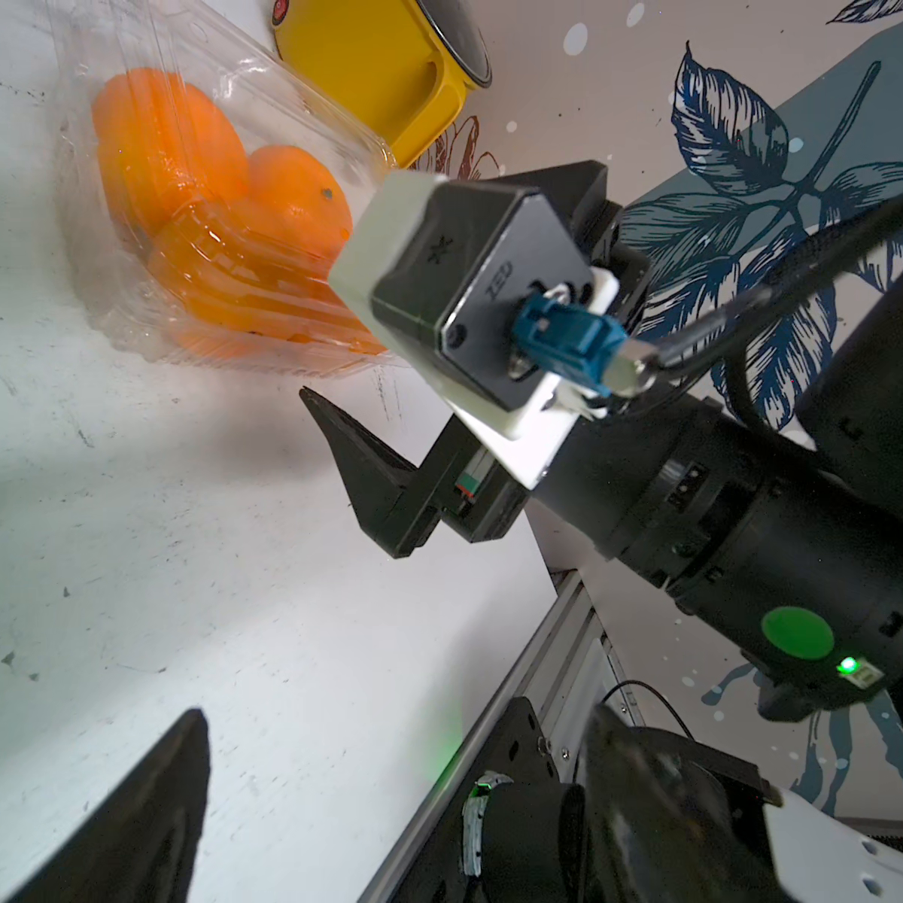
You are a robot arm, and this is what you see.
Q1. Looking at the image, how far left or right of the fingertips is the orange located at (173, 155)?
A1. Left 3.8 inches.

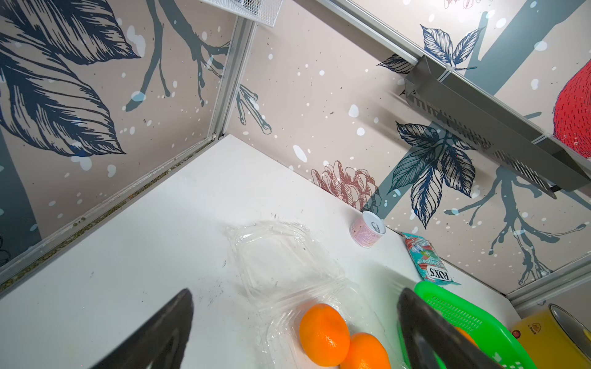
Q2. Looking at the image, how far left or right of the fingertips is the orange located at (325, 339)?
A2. Right 1.7 inches.

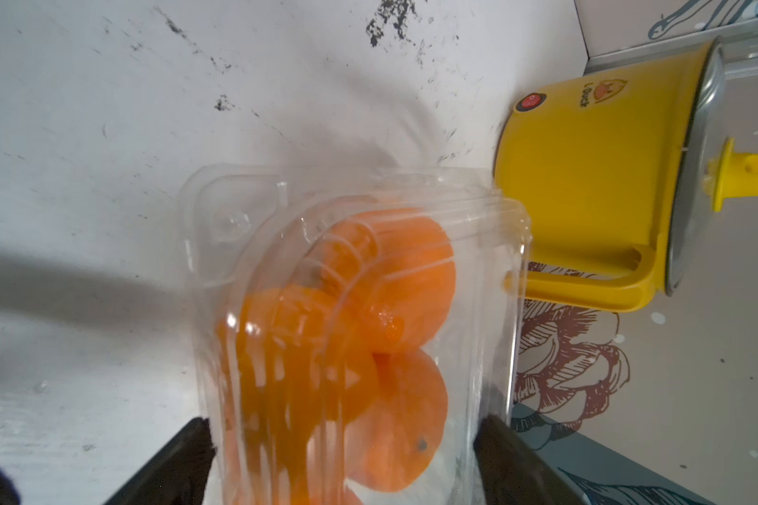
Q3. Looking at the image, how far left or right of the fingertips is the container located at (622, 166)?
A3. Right 7.1 inches.

